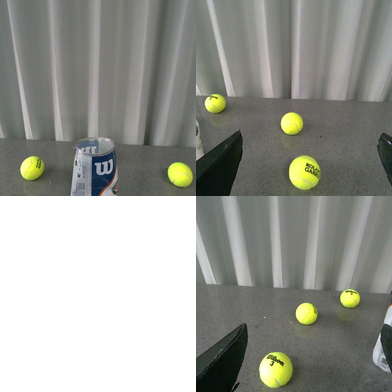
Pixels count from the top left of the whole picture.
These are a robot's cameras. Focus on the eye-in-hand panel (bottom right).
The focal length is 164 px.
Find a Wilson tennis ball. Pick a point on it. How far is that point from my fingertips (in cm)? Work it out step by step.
Where the fingertips would meet: at (312, 330), depth ≈ 10.2 cm
Wilson tennis ball: at (275, 369), depth ≈ 31.1 cm
Ahead = object depth - fingertip depth = 31.1 - 10.2 = 20.9 cm
Right of the fingertips ≈ -5.1 cm
Down from the fingertips ≈ 11.8 cm
Straight-line distance = √(ahead² + right² + down²) = √(20.9² + (-5.1)² + 11.8²) = 24.5 cm
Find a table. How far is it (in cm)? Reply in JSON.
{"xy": [216, 310], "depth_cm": 55.0}
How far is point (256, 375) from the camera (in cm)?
35.8
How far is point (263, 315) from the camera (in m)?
0.54
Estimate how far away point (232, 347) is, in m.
0.08
